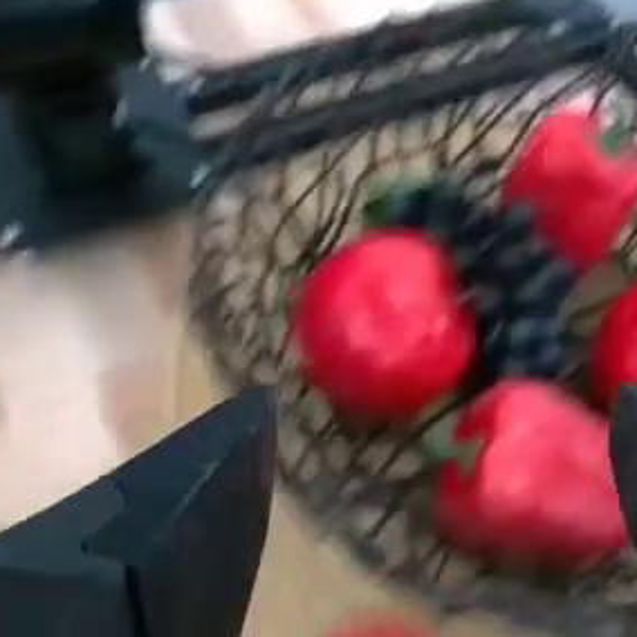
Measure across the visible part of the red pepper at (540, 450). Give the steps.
Real span ~ 7.2 cm
Opposite edges: (525, 564), (550, 384)
Span in pixels = sqrt((550 - 525)**2 + (564 - 384)**2) = 182 px
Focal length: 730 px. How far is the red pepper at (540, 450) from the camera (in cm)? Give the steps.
Depth = focal length * real span / span in pixels = 730 * 7.2 / 182 = 28.9 cm
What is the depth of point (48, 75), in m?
0.333
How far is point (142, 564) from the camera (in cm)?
6.1
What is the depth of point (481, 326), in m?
0.339
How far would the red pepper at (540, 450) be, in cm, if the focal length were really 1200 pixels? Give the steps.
Depth = focal length * real span / span in pixels = 1200 * 7.2 / 182 = 47.5 cm
